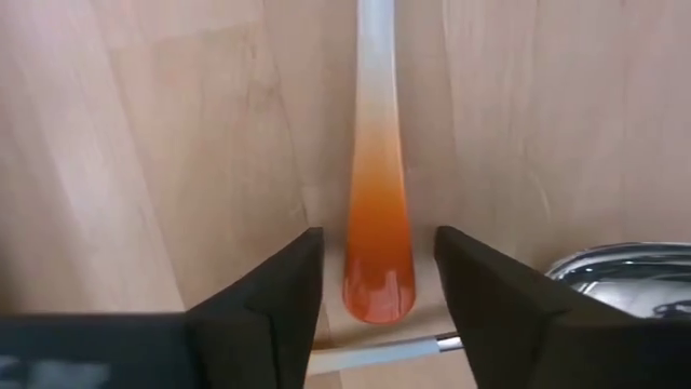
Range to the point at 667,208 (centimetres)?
roughly 9.2 centimetres
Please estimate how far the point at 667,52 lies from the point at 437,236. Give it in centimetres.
roughly 7.0 centimetres
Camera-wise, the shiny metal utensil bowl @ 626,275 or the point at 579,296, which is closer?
the point at 579,296
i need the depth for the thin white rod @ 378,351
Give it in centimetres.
roughly 10.4 centimetres
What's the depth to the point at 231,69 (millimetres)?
roughly 88 millimetres
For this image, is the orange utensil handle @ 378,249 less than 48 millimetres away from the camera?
no
